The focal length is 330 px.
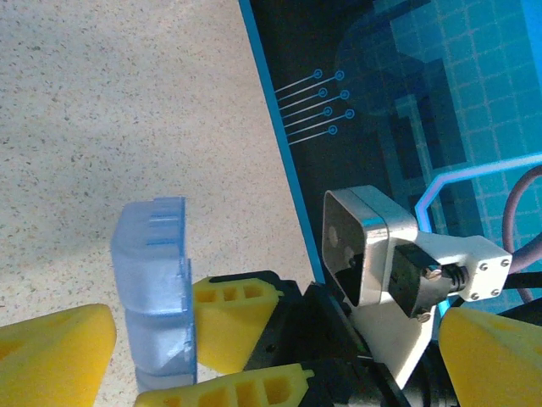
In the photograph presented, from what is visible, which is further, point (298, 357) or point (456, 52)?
point (456, 52)

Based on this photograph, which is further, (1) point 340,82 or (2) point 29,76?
(1) point 340,82

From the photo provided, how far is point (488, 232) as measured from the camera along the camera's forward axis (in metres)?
0.538

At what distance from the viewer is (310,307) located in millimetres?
177

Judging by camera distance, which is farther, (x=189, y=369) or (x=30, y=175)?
(x=30, y=175)

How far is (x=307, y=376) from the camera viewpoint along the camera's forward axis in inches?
4.95

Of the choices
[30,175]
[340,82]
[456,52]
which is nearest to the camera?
[30,175]

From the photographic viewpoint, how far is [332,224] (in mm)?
150

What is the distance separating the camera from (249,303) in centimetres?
16.2

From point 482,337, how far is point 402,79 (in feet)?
1.866

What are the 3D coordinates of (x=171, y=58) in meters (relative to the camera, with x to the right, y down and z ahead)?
(-0.127, -0.185, 0.418)

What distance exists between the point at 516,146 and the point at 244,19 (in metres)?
0.526

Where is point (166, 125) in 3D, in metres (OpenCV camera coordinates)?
(-0.123, -0.090, 0.386)

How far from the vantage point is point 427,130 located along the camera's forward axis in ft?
1.817

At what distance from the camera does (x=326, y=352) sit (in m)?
0.154

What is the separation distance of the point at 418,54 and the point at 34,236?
58.2 centimetres

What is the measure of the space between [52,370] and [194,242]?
12.57 inches

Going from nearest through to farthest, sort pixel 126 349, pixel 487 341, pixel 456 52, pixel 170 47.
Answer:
1. pixel 487 341
2. pixel 126 349
3. pixel 170 47
4. pixel 456 52

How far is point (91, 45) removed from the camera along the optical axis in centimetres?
32.2

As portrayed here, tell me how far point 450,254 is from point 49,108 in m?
0.313

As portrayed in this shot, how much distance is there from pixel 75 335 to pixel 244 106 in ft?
1.656

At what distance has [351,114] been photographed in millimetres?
608

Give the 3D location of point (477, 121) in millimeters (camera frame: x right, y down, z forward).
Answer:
(327, -129, 518)
